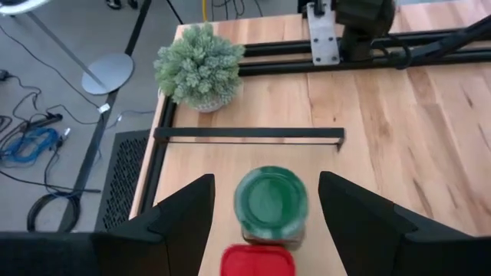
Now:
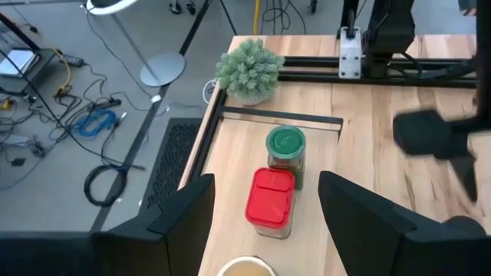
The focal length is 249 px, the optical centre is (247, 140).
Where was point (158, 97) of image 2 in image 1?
[106, 106]
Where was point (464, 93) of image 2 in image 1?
[459, 69]
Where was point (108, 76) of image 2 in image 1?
[42, 88]
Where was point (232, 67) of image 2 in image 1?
[175, 65]
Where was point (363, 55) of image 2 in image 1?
[339, 35]
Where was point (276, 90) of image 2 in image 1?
[239, 90]
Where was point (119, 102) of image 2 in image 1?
[59, 117]
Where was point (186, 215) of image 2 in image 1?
on the gripper
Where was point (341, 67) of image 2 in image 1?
[315, 52]
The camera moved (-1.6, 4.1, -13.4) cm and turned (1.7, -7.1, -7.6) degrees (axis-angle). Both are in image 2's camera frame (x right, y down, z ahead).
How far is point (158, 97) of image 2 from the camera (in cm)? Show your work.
Match in image 1: (106, 106)
Lens distortion: small
Corrected for the turn = (106, 106) rotated by (-1.7, 7.1, 7.6) degrees = (149, 100)
Disparity in x = 149 - 158 = -9 px, too small to triangulate
Depth ~ 190.4 cm
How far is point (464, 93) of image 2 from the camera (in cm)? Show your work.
Match in image 1: (459, 69)
Lens distortion: small
Corrected for the turn = (459, 69) rotated by (-1.7, 7.1, 7.6) degrees = (525, 103)
Disparity in x = 525 - 464 = 61 px
Pixels from centre = 525 - 247 = 278 px
Depth = (focal length * move right - pixels from centre * move ahead) / disparity = (249 * (-1.6) - 278 * (-13.4)) / 61 = (-398.4 - (-3725.2)) / 61 = 3326.8 / 61 = 54.5 cm
